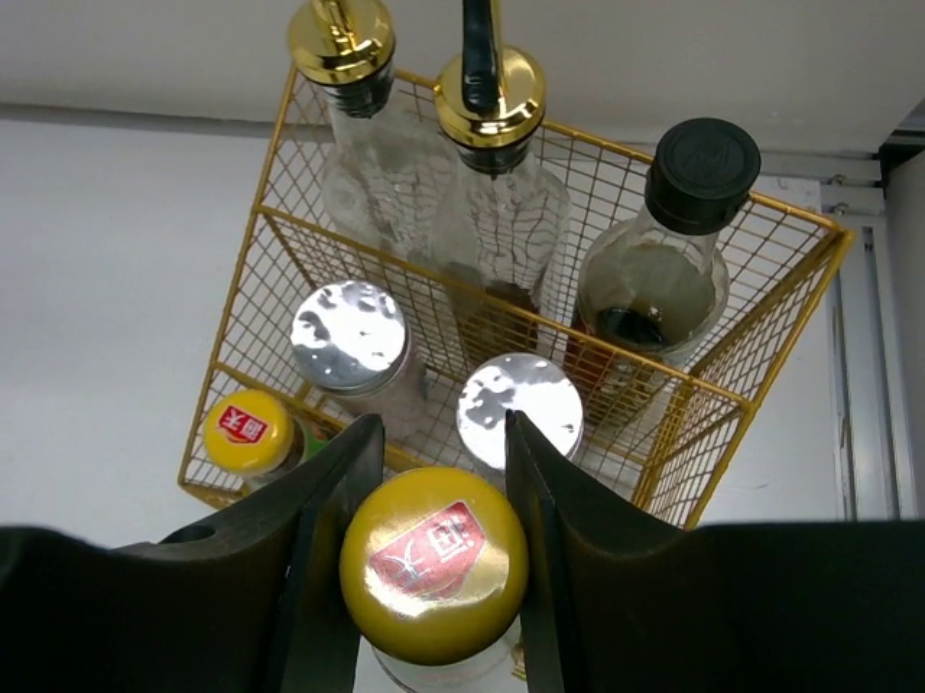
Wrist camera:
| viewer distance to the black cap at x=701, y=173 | 16.9 centimeters |
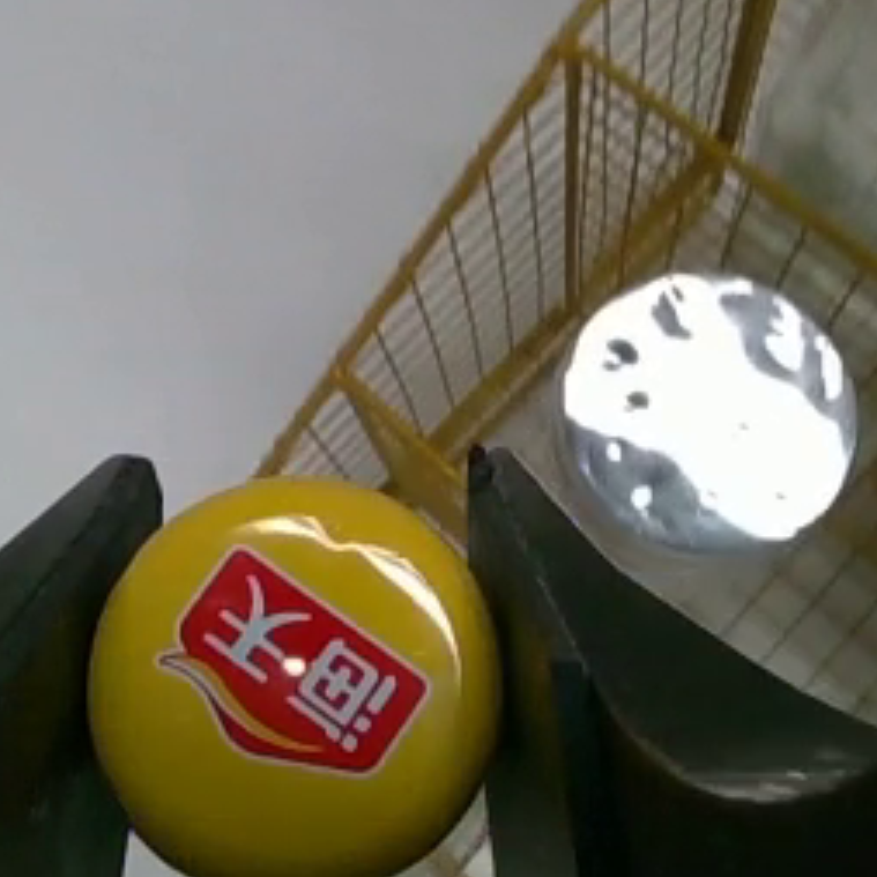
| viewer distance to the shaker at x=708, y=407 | 26.0 centimeters |
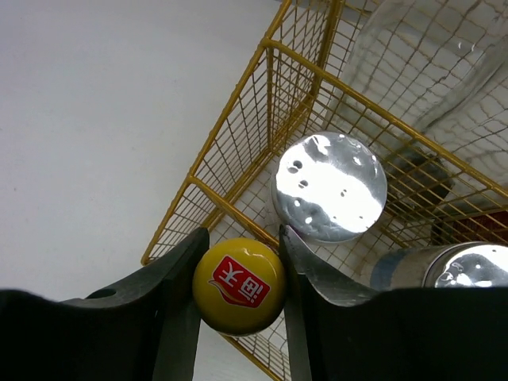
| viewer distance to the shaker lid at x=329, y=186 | 15.2 centimeters |
